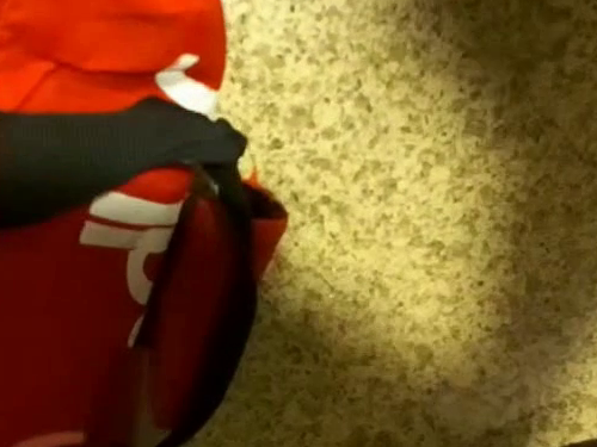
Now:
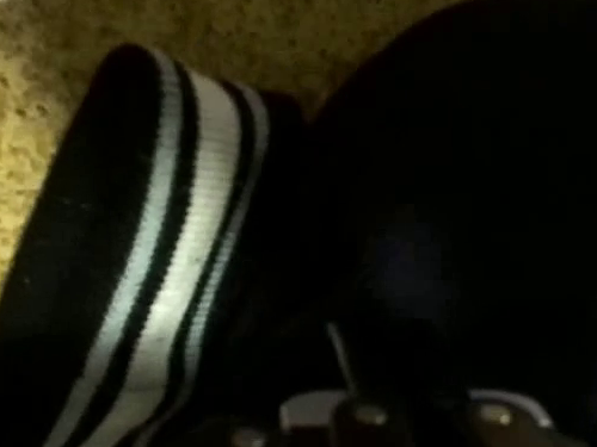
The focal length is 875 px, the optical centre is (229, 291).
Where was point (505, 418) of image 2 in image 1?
on the gripper
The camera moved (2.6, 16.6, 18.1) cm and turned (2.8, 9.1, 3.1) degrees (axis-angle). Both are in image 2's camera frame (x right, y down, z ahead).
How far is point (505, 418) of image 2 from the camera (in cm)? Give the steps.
Match in image 1: it moves with the camera, so can't triangulate
Estimated depth ≈ 12.8 cm
